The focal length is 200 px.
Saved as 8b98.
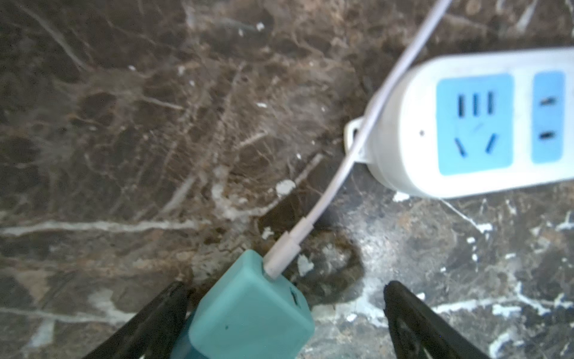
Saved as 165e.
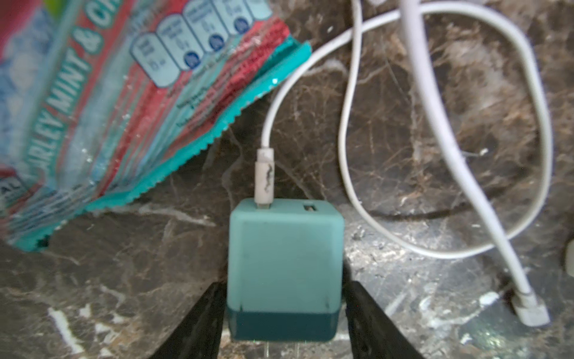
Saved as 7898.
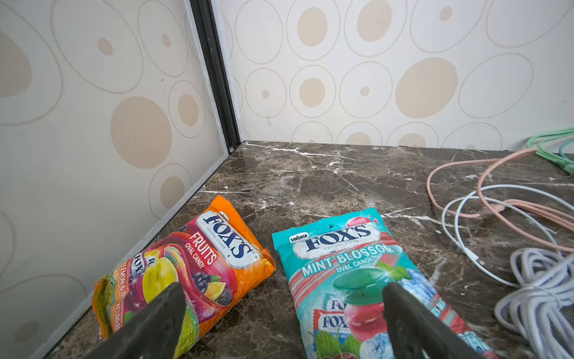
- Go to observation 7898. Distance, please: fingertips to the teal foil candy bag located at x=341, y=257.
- 12.1 centimetres
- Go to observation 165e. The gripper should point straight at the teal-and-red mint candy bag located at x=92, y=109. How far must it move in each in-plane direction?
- left by 5.5 centimetres and up by 7.9 centimetres
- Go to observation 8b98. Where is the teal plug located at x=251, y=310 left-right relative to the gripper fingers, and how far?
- left by 1.2 centimetres
